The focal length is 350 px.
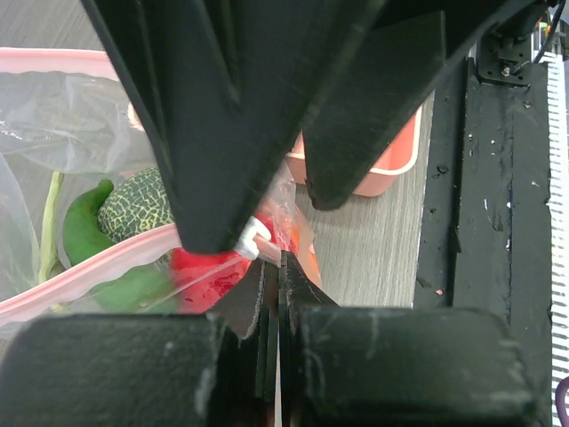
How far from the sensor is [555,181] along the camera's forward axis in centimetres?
41.9

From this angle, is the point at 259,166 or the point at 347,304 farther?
the point at 347,304

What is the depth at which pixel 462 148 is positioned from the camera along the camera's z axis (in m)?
0.445

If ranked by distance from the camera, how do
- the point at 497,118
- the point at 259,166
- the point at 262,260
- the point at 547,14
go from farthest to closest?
the point at 547,14 > the point at 497,118 > the point at 262,260 > the point at 259,166

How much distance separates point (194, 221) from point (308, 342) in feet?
0.154

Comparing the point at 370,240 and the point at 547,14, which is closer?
the point at 370,240

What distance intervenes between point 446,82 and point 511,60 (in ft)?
0.286

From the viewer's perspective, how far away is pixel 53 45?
50.9 cm

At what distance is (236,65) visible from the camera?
0.060m

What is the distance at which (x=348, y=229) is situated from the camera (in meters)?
0.407

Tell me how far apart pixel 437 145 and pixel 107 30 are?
0.464m

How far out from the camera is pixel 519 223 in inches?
15.83

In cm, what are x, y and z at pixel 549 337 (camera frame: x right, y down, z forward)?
(27.5, 12.7, 35.9)

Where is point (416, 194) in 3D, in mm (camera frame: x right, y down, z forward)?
(159, -25, 422)

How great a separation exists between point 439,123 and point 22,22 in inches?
24.88

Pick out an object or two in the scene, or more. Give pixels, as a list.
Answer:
- zipper [89, 272]

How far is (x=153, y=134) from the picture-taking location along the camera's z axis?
0.243 feet

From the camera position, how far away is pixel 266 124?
6.1 centimetres
